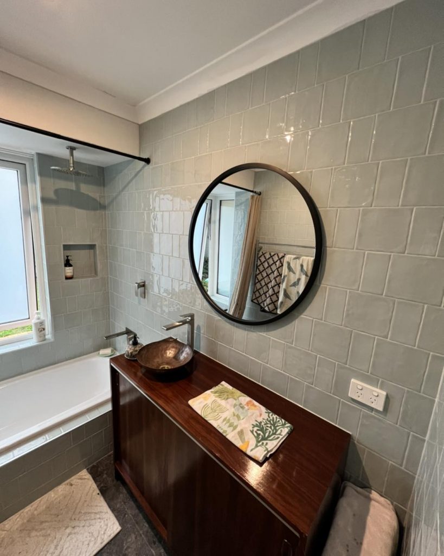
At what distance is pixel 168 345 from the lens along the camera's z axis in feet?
4.91

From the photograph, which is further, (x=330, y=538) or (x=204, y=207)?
(x=204, y=207)

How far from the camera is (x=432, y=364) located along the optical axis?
30.6 inches

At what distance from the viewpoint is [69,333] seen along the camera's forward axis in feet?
7.37

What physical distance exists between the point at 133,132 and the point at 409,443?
7.71 feet

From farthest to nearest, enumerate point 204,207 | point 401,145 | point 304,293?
point 204,207 > point 304,293 > point 401,145

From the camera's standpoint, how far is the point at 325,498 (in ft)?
2.45

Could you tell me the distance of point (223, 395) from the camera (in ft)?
3.69

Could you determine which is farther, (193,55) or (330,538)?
(193,55)

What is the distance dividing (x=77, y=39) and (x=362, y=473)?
89.9 inches

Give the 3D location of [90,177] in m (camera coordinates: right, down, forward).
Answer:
(-1.23, -0.94, 2.18)

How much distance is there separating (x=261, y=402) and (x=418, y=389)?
62 cm

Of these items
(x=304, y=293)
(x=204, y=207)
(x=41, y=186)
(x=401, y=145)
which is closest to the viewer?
(x=401, y=145)

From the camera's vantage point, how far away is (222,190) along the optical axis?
1.29 m

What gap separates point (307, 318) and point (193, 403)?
0.64 m

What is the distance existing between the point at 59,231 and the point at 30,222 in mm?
248

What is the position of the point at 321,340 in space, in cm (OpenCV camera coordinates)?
(43, 27, 101)

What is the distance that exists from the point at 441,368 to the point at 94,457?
2121 millimetres

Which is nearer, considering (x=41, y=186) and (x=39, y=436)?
(x=39, y=436)

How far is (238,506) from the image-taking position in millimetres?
804

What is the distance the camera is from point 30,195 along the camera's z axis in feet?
6.59

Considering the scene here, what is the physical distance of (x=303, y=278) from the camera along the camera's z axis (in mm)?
1021

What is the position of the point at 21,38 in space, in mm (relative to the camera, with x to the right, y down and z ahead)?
(-943, -1128, 1097)
